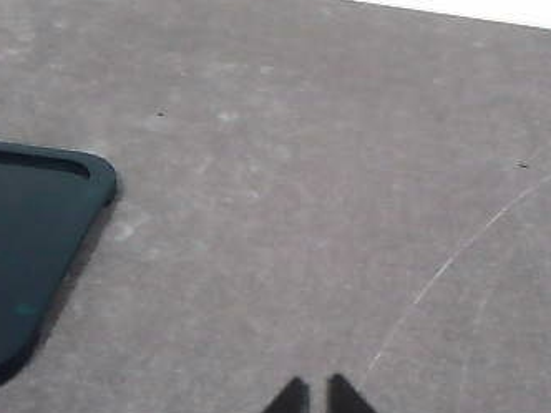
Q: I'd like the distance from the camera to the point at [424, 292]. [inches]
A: 13.3 in
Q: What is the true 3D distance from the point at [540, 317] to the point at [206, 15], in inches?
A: 15.3 in
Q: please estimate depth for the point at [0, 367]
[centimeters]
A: 26.7 cm
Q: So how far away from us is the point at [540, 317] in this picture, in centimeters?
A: 33.1 cm
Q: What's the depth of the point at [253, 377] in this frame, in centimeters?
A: 28.2 cm
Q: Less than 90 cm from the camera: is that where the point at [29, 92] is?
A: yes
